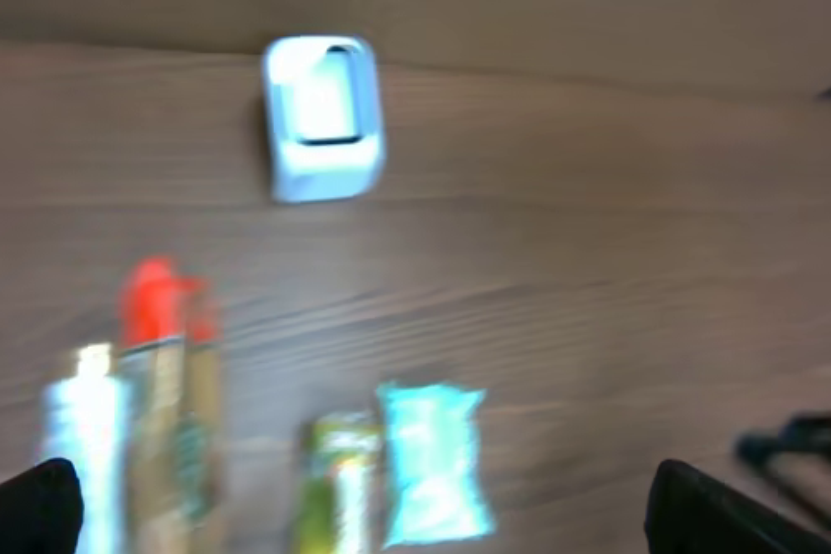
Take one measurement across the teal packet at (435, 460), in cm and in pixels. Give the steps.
Physical span ≈ 13.0 cm
Opposite edges: (431, 382), (440, 541)
Apparent span = √((440 − 431)² + (541 − 382)²) = 159 px
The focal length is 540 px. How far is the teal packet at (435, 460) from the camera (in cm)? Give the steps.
Depth = focal length × physical span / apparent span = 540 × 13.0 / 159 = 44.2 cm
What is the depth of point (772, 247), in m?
0.658
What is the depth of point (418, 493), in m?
0.441
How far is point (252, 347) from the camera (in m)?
0.464
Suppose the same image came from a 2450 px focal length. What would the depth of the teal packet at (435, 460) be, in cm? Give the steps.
Depth = focal length × physical span / apparent span = 2450 × 13.0 / 159 = 200.3 cm
